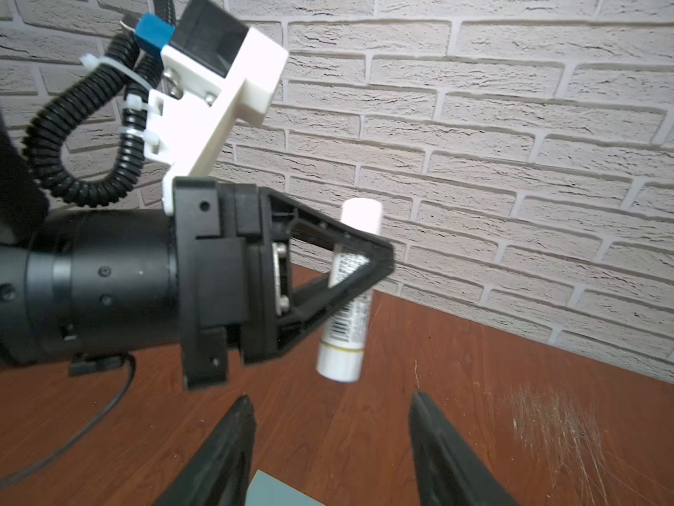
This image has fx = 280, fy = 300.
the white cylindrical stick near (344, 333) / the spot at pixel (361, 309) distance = 15 mm.
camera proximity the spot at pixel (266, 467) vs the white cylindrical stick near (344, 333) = The white cylindrical stick near (344, 333).
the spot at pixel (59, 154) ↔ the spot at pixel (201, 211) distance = 67 mm.
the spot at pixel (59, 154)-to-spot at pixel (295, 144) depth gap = 530 mm.
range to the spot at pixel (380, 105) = 537 mm.
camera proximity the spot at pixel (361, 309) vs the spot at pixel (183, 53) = The spot at pixel (183, 53).
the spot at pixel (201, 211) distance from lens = 88 mm.
